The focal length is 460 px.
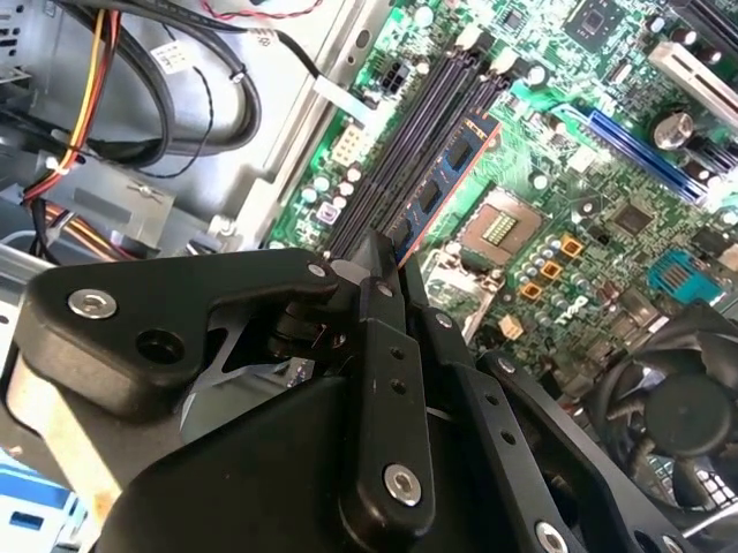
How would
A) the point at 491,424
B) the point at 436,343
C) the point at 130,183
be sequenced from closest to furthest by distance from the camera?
the point at 491,424
the point at 436,343
the point at 130,183

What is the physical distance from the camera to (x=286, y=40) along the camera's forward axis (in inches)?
8.80

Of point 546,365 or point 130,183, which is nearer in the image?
point 130,183

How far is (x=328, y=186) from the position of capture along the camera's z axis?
25.4 cm

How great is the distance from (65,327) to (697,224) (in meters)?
0.330

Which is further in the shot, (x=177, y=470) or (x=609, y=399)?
(x=609, y=399)

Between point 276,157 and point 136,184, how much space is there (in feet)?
0.263

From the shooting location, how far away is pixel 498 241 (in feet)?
0.923

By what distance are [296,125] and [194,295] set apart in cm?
19.6

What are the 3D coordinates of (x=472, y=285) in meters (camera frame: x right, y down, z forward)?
(0.067, 0.006, 0.292)

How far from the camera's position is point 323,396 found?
0.265ft

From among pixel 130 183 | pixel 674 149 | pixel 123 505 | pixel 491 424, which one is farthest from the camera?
pixel 674 149

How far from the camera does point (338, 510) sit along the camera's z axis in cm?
6.2

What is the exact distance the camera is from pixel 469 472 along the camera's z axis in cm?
7.7

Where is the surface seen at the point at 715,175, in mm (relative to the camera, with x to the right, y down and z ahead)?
(193, -56, 251)

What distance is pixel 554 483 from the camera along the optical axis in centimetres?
9.4

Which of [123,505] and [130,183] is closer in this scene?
[123,505]

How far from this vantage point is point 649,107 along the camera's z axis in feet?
0.796

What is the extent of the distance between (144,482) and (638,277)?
32.0 cm

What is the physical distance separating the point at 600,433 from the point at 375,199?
0.188 m

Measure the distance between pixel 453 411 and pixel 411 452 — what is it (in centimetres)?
2.5

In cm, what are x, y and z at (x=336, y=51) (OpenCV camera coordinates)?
(-1.6, -11.7, 23.6)

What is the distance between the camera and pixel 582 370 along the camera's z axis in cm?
33.0
